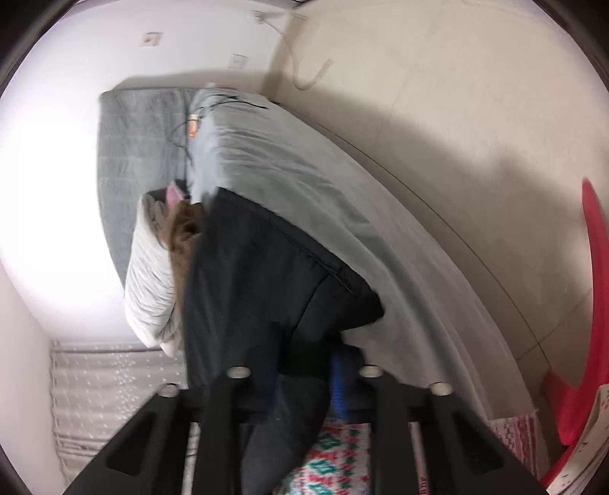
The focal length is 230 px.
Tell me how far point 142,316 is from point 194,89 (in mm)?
1353

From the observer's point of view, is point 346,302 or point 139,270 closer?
point 346,302

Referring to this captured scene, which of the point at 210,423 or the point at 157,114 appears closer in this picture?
the point at 210,423

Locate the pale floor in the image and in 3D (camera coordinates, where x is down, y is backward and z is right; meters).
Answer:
[457,114], at (-0.302, -0.315, 0.301)

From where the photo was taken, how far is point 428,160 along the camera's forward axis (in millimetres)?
392

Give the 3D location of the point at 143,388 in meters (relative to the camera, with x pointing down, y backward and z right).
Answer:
(1.376, -1.881, -1.829)

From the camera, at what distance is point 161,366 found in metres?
2.18

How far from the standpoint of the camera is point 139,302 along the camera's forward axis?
3.786 ft

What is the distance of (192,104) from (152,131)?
0.27 m

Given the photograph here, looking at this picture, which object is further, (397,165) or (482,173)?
(397,165)

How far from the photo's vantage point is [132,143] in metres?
0.89

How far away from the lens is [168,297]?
1.16 metres

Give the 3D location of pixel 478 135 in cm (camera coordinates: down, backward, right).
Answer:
(-24.1, -28.8, 31.8)

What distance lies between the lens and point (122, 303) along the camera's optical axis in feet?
5.83

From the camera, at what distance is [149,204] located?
1.09 m

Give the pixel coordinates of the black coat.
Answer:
(267, 274)

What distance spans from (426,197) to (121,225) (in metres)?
1.74

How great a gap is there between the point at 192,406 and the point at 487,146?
1.624 feet

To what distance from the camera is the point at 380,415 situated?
0.162 ft
